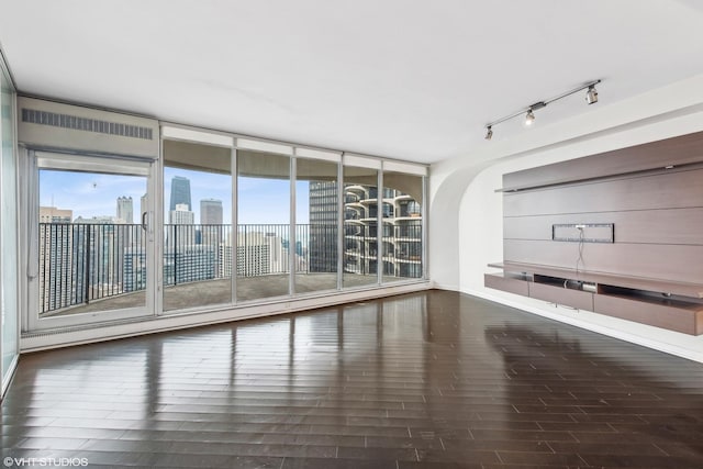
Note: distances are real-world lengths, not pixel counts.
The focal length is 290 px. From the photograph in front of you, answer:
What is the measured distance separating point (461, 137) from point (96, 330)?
5822 mm

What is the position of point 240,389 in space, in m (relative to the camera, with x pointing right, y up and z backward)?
(-0.97, -1.35, -2.50)

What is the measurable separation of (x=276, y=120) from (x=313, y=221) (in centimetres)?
233

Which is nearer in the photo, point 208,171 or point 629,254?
point 629,254

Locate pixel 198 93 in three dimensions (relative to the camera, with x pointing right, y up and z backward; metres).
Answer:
(-1.72, 1.58, -3.24)

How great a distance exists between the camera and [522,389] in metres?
2.50

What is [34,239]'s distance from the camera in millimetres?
3268

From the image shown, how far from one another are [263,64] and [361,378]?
3.05m

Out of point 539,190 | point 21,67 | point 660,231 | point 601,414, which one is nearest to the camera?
point 601,414

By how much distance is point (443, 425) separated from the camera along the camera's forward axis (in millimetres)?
2025

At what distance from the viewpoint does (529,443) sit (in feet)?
6.09

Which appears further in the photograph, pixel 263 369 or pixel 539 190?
pixel 539 190

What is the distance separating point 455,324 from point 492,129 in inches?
117

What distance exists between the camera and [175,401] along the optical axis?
2311 mm

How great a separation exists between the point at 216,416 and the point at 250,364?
34.1 inches

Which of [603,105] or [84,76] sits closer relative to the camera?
[84,76]

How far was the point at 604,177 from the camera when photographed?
12.2ft

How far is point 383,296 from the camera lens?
608 cm

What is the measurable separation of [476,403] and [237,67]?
3593 mm

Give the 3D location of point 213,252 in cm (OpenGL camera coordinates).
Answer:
(-256, -33, -534)

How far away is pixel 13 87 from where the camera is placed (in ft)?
9.75

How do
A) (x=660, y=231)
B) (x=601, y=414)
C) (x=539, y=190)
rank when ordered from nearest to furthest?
1. (x=601, y=414)
2. (x=660, y=231)
3. (x=539, y=190)

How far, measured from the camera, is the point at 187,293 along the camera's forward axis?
17.7ft
